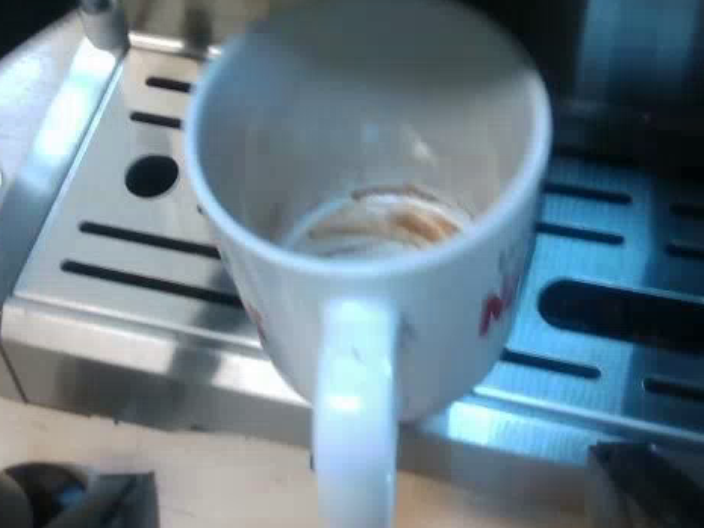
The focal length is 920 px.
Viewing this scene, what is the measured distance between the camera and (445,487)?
12.42 inches

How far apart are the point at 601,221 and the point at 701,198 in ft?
0.11

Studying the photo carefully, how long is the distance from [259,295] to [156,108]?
14.3 centimetres

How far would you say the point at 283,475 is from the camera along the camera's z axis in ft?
1.06

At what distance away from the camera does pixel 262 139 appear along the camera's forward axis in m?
0.25

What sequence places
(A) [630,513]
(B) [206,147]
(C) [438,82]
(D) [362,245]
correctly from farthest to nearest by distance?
(D) [362,245], (C) [438,82], (B) [206,147], (A) [630,513]

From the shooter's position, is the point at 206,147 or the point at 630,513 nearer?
the point at 630,513

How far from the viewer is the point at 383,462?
19.0 cm

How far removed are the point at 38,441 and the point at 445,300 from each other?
19.6cm

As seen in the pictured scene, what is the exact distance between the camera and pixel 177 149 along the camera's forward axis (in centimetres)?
32.6

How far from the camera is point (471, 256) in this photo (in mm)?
197

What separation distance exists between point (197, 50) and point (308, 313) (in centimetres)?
16.4

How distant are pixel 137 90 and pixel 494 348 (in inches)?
6.56

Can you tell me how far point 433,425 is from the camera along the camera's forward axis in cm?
27.3

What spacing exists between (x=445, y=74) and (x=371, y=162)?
4.1cm

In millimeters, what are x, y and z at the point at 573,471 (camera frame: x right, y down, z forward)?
(65, 61, 269)

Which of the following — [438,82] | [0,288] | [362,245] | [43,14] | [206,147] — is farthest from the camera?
[0,288]

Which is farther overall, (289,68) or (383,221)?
(383,221)

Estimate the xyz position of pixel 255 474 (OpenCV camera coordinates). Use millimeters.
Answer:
(-34, 74, 323)

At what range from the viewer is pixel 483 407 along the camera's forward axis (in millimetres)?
271

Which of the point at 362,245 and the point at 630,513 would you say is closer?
the point at 630,513

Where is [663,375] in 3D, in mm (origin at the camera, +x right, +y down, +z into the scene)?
(91, 33, 270)

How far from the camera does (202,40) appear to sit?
0.34 m
